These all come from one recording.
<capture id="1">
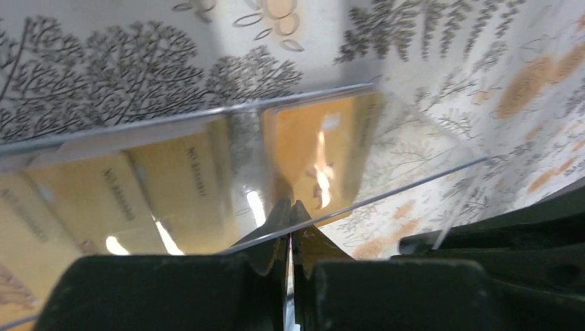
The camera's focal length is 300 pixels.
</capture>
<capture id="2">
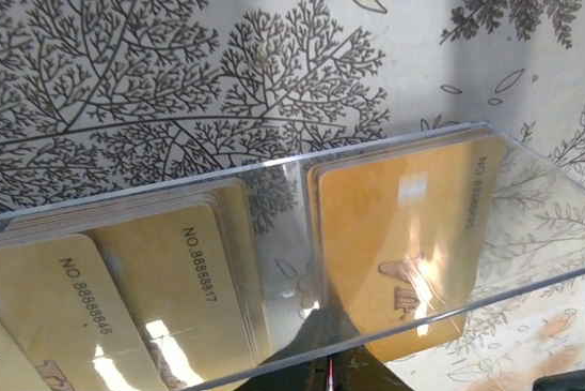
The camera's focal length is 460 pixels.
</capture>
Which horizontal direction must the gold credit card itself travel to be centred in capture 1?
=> right
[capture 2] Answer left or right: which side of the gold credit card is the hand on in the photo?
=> right
